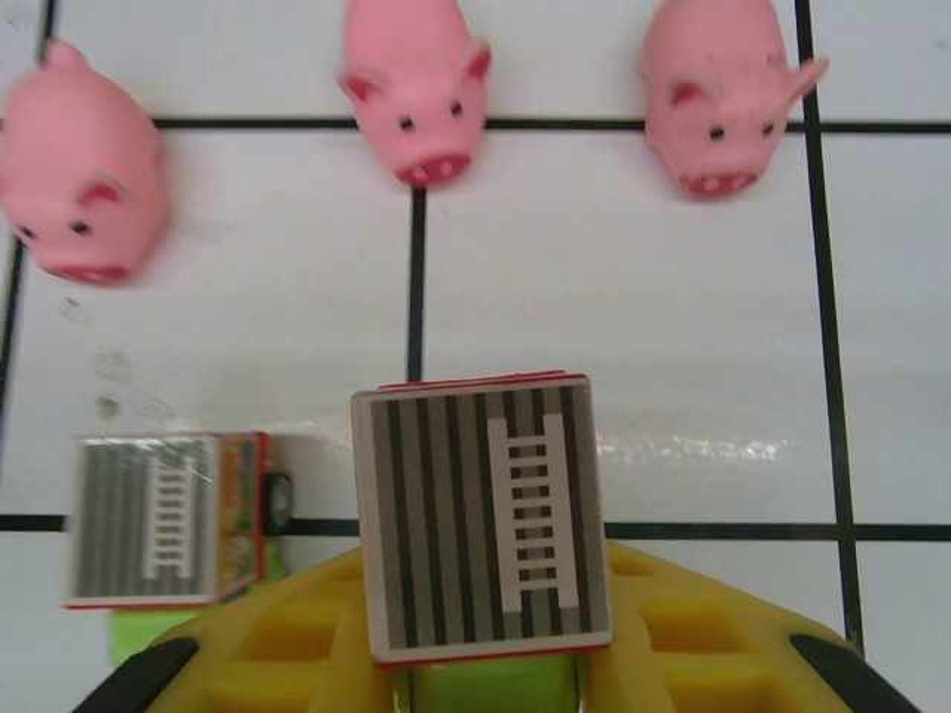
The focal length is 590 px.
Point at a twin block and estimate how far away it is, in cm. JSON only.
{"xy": [168, 520], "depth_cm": 10.0}
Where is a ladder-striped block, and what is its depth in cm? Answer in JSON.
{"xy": [483, 513], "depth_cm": 6.2}
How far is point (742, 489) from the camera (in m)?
0.135
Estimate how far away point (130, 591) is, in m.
0.098
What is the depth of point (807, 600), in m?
0.131
